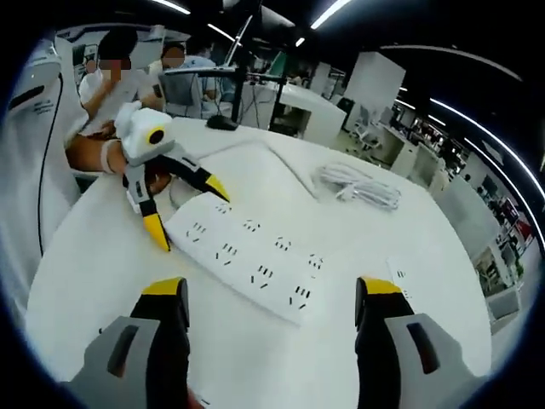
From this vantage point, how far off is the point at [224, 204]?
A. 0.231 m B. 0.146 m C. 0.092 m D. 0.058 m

A

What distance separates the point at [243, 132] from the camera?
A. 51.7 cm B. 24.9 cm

A

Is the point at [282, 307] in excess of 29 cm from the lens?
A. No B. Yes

A

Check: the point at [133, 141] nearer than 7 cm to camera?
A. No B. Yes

A

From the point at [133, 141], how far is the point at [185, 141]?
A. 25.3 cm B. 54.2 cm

A

